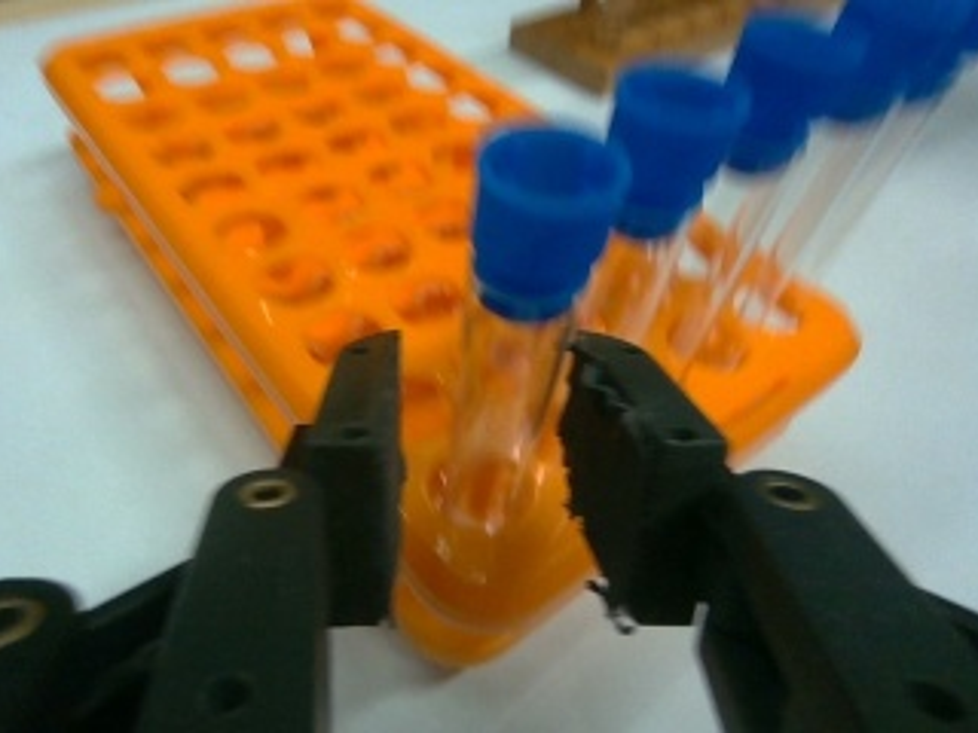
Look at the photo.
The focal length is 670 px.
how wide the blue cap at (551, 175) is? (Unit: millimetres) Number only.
12

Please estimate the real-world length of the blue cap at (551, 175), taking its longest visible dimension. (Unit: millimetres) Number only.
18

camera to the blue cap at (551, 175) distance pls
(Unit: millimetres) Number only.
63

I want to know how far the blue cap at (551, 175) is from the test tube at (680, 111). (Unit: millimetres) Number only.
29

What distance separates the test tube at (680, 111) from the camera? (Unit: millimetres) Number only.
81

